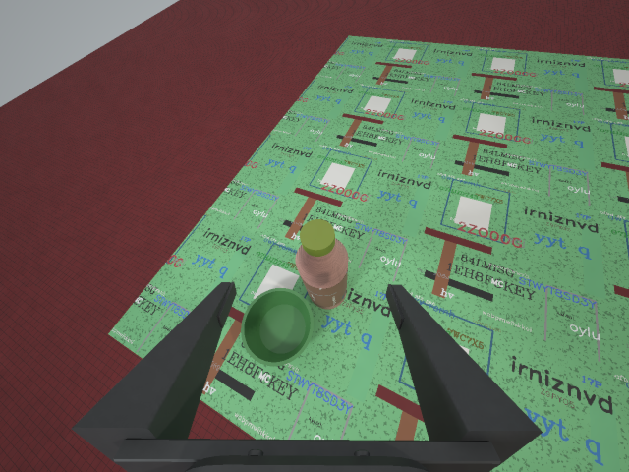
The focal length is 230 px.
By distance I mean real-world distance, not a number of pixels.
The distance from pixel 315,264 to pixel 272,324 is 15.6 centimetres.
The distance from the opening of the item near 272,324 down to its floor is 3.1 centimetres.
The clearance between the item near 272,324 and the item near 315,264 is 0.7 centimetres.
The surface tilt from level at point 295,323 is 0 degrees.
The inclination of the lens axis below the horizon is 60 degrees.
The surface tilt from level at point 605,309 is 0 degrees.
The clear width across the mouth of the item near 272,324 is 8.3 centimetres.
